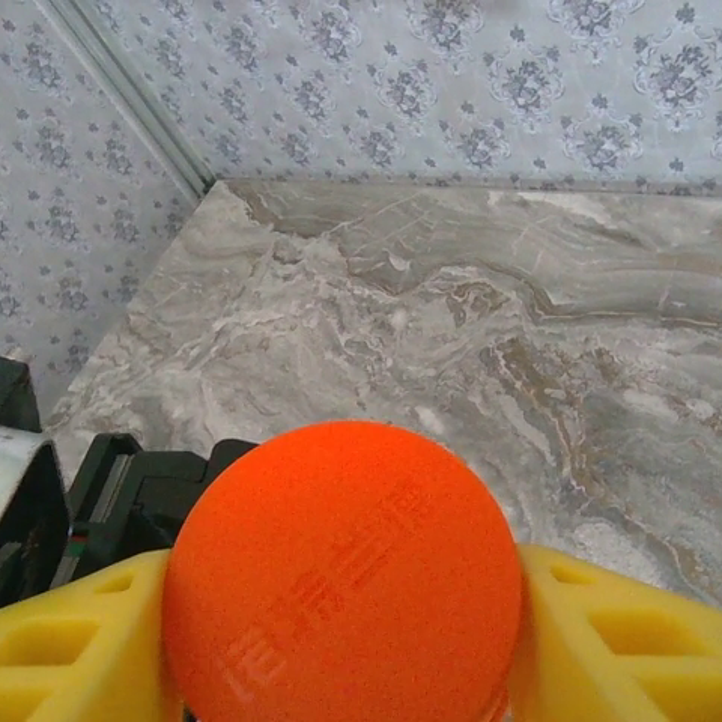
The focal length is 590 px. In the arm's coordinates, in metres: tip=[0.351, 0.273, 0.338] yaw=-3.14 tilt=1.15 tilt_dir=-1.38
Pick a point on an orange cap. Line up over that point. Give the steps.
Orange cap: pixel (345, 570)
Going straight down, the gripper lands at: (342, 584)
Error right in the image ≈ 0.007 m
Error up in the image ≈ -0.003 m
Image right, in the arm's axes = (cos(yaw), sin(yaw)) = (cos(-3.14), sin(-3.14)) = (-1.000, -0.002)
Image up, in the arm's axes = (-sin(yaw), cos(yaw)) = (0.002, -1.000)
Move = error right · image right + error up · image up = 0.007 · (-1.000, -0.002) + (-0.003) · (0.002, -1.000) = (-0.007, 0.003) m
New position = tip + move = (0.351, 0.273) + (-0.007, 0.003) = (0.344, 0.276) m
Distance to move = √((-0.007)² + 0.003²) = 0.008 m
Lined up before moving (within 0.02 m)? 0.008 < 0.02, so yes
